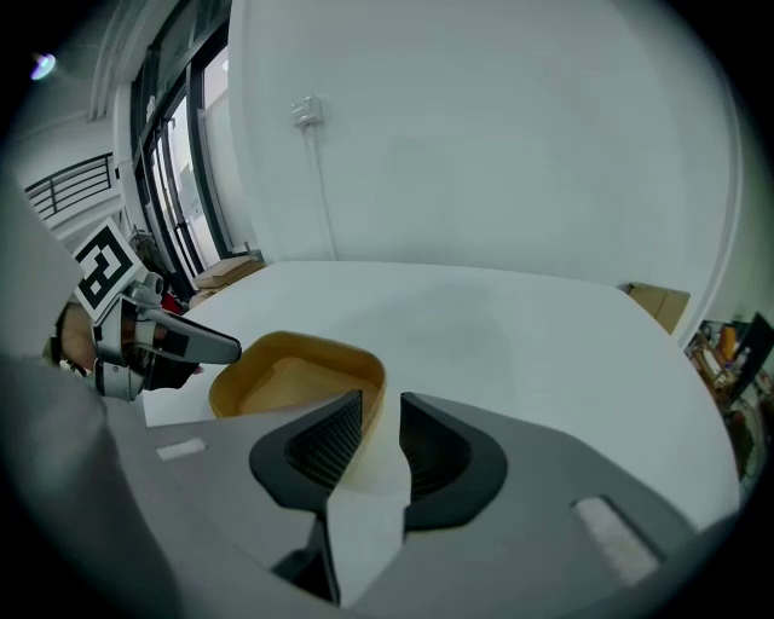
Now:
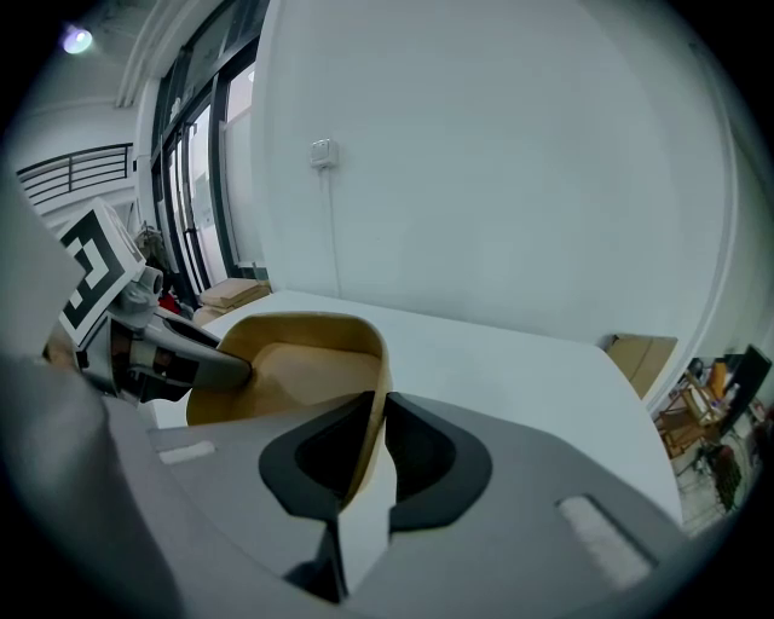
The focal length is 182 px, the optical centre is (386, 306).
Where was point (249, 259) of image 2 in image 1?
[242, 241]
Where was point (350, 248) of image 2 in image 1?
[342, 205]
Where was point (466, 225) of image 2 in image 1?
[465, 166]
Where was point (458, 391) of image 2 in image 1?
[477, 331]
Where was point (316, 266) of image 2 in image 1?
[308, 231]
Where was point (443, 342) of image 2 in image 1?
[452, 287]
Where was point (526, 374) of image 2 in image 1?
[550, 312]
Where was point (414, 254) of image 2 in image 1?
[411, 202]
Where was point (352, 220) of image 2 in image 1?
[342, 175]
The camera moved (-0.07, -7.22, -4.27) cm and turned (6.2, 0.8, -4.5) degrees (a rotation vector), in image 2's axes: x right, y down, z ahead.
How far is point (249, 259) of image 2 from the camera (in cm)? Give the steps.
In image 1: (242, 241)
Lens distortion: too large to triangulate
Depth by eye ≈ 125.1 cm
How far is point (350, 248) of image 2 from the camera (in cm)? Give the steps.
In image 1: (342, 205)
Lens distortion: too large to triangulate
Depth by eye ≈ 59.1 cm
